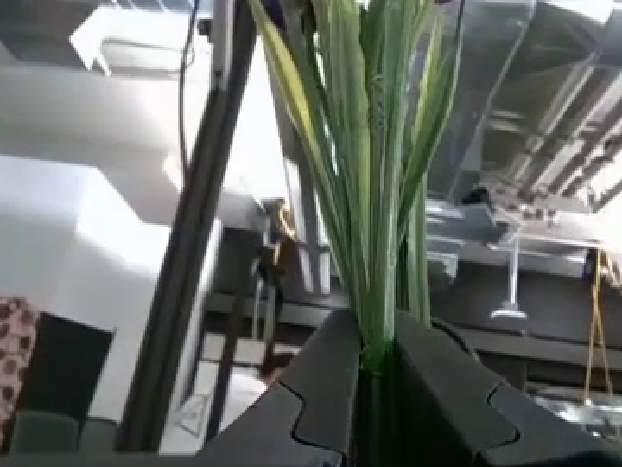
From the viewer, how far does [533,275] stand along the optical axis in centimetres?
514.7

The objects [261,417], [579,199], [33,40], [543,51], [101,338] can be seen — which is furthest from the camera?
[101,338]

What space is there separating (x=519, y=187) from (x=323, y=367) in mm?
3951

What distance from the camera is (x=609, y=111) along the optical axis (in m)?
2.942

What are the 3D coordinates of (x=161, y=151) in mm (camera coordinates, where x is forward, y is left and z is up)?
(4643, 1216, 671)

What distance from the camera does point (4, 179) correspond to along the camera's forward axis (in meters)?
4.887

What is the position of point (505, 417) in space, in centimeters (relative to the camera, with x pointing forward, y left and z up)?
(6.4, -2.3, -2.2)

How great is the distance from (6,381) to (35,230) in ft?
4.810

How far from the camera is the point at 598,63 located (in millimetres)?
1993

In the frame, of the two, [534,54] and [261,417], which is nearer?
[261,417]

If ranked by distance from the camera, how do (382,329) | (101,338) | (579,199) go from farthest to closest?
(101,338)
(579,199)
(382,329)

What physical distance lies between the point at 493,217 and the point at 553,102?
107.7 cm

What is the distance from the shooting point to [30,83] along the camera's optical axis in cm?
412.2

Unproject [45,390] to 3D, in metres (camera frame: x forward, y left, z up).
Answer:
(3.857, 1.813, -1.073)

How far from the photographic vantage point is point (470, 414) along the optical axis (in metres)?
0.066

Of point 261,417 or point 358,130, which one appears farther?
point 358,130

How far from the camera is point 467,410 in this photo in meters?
0.067

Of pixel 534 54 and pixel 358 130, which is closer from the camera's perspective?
pixel 358 130

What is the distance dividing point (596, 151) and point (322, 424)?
3657 mm

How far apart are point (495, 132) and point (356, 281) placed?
10.943ft

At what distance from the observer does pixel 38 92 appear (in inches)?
165.36

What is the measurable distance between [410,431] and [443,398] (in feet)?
0.059

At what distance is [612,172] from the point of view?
136.53 inches
